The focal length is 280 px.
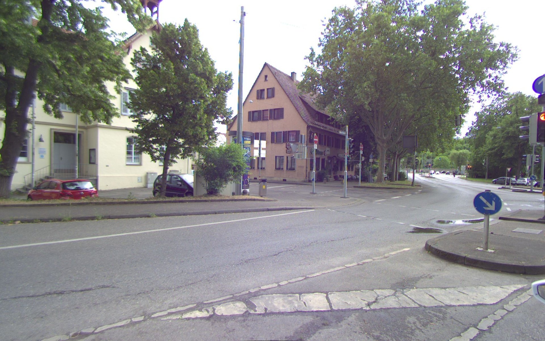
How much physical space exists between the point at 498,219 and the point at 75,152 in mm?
23555

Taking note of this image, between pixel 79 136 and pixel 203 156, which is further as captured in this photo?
pixel 79 136

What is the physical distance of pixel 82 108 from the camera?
14.7m

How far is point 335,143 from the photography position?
41.0 meters

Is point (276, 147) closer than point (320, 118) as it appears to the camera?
Yes

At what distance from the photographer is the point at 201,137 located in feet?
33.2

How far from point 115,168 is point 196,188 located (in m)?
11.4

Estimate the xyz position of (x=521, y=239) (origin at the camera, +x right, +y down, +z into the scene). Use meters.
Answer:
(5.10, 1.32, 5.77)

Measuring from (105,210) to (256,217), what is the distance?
4400 millimetres

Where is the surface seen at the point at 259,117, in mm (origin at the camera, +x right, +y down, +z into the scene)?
(-1894, -6779, 35970)

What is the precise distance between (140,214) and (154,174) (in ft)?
53.6

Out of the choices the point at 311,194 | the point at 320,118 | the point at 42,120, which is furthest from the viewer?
the point at 320,118

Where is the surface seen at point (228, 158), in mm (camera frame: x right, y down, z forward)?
(-1977, -575, 12105)

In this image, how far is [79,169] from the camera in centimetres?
2168

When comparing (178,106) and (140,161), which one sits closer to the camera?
(178,106)

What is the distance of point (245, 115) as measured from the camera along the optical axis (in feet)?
122

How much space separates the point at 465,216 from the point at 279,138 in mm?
26144

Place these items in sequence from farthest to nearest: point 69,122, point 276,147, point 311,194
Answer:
point 276,147
point 69,122
point 311,194

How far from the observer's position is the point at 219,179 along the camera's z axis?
12225mm

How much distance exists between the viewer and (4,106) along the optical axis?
414 inches

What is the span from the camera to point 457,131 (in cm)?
4067

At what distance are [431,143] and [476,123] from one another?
35672mm

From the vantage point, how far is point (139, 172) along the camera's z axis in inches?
901
